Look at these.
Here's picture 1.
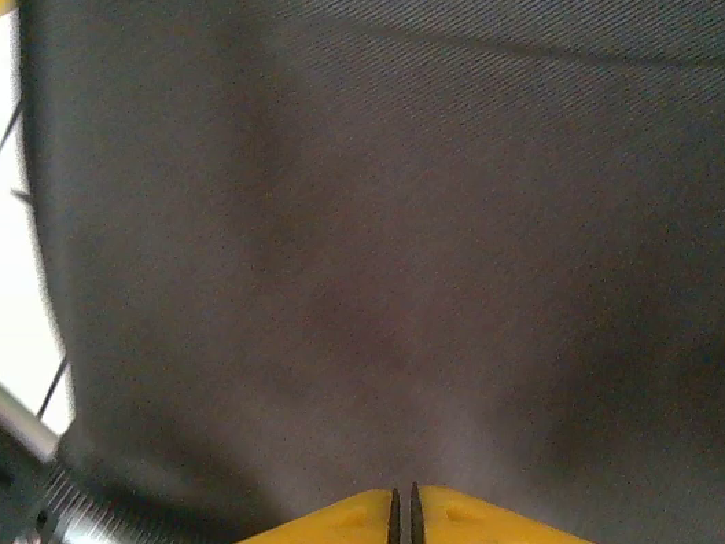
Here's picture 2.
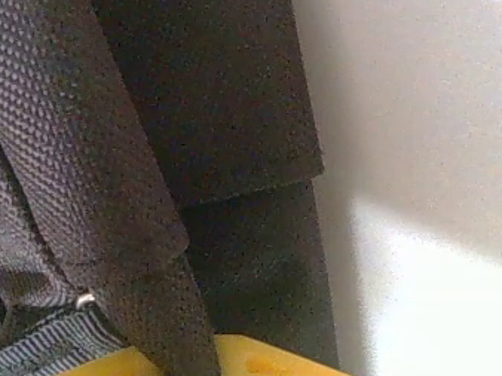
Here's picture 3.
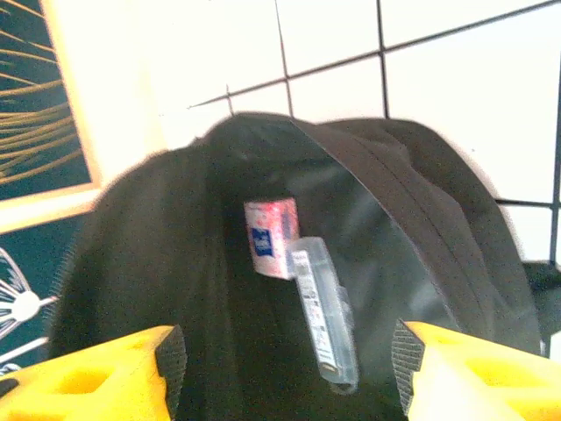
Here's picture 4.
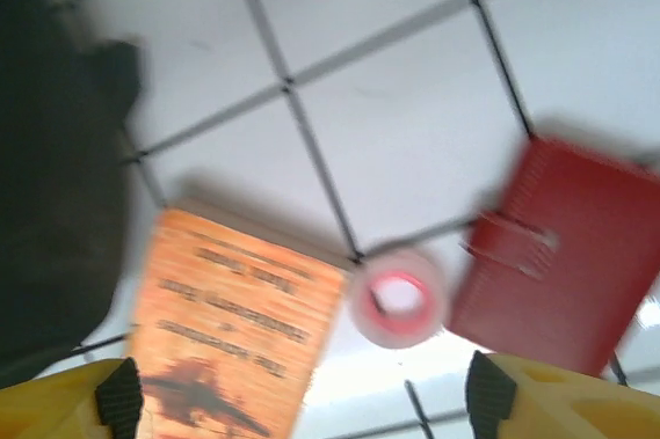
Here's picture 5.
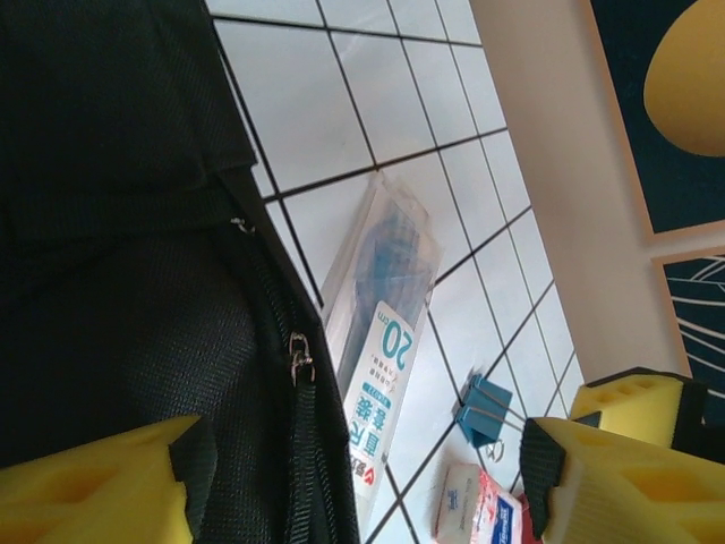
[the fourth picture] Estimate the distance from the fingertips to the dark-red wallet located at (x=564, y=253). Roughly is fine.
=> 165 millimeters
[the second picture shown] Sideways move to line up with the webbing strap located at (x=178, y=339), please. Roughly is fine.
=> 2 millimeters to the left
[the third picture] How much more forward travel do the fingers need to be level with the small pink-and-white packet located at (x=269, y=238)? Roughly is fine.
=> 182 millimeters
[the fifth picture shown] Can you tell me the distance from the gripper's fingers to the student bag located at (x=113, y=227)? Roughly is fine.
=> 90 millimeters
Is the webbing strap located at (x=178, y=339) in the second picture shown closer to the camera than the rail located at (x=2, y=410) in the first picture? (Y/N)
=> Y
